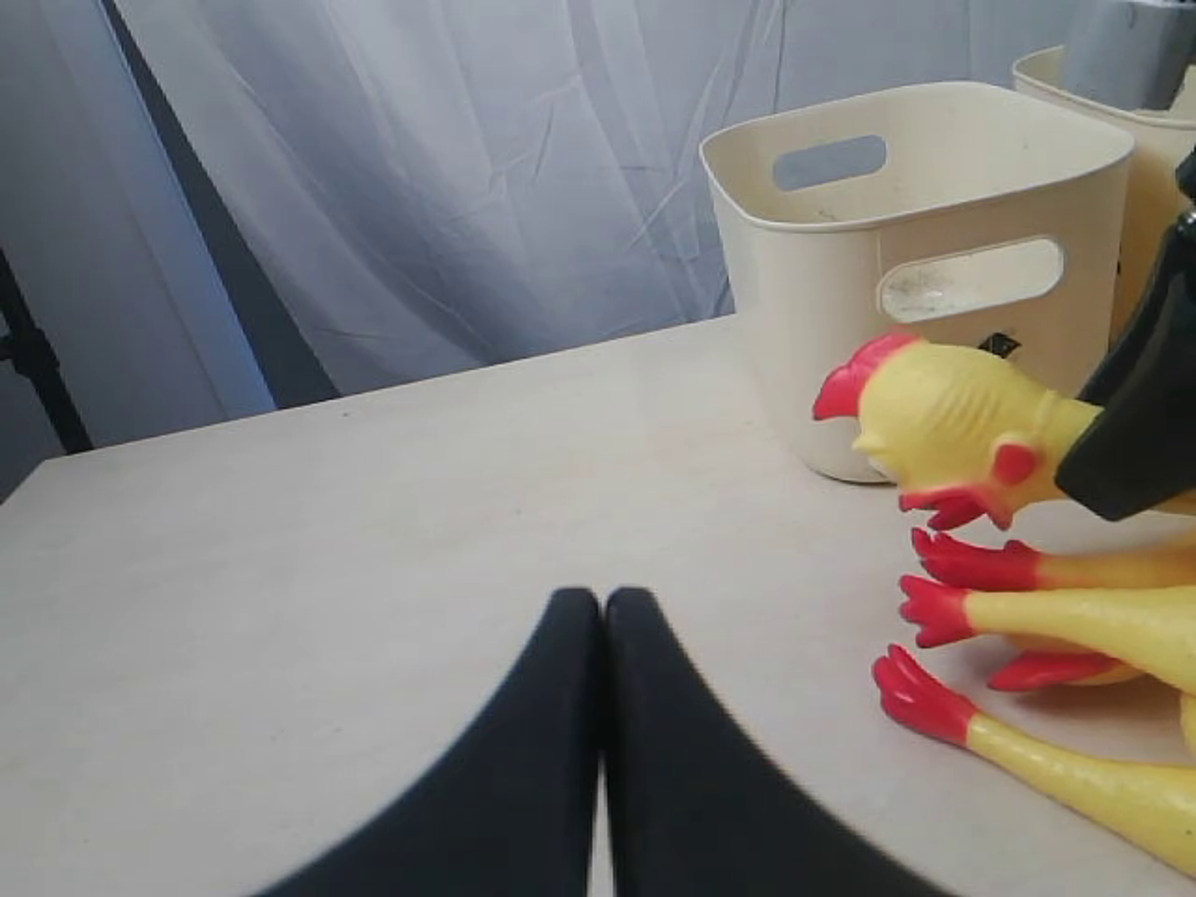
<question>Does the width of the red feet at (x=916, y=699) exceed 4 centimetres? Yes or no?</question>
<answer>no</answer>
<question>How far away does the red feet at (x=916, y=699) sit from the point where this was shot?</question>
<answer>32.2 centimetres</answer>
